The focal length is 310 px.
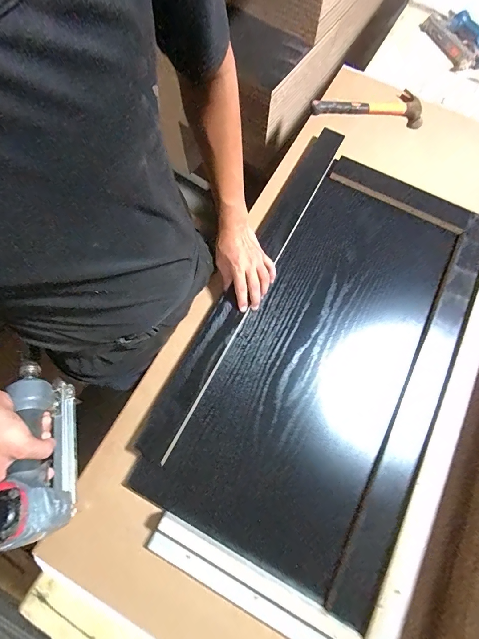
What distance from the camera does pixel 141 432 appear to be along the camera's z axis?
538mm

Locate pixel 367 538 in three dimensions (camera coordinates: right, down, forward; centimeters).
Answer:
(20.0, 34.0, 49.0)

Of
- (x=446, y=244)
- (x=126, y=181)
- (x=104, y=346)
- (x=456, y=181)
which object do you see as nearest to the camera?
(x=126, y=181)

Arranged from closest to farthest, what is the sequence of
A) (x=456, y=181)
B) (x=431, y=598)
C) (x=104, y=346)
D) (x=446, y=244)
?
(x=104, y=346) < (x=431, y=598) < (x=446, y=244) < (x=456, y=181)

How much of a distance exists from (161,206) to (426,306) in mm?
545

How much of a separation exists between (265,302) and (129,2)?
0.474 meters

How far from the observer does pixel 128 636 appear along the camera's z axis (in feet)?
1.549

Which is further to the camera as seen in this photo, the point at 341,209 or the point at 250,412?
the point at 341,209

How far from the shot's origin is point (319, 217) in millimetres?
677

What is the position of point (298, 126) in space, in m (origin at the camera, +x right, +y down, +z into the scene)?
(0.213, -0.695, 1.137)

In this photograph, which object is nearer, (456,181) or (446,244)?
(446,244)

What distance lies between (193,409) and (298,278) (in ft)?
1.053

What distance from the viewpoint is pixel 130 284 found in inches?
13.12

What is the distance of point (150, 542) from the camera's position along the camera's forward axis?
486 mm

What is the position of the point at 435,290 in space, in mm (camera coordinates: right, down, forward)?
(394, -59, 632)

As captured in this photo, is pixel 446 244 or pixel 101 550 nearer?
pixel 101 550

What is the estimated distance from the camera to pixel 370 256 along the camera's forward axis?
2.137 ft

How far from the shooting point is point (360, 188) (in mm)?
686

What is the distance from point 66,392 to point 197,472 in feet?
0.863

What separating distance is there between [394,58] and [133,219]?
4.362 ft

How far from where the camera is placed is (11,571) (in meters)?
1.019

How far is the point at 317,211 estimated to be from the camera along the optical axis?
0.679 metres

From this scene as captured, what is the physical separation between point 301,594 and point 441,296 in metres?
0.555
